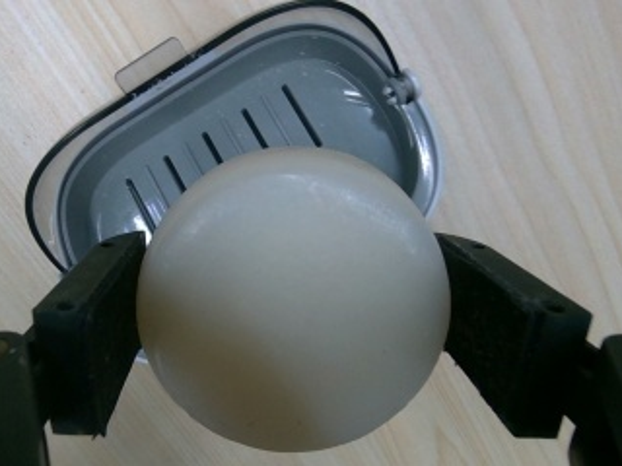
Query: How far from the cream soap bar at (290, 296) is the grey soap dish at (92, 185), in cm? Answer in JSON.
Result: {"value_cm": 12.6}
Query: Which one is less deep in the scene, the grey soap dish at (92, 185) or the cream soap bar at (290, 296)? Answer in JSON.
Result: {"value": "cream soap bar"}
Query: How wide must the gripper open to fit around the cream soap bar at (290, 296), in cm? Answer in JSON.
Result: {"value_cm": 6.2}
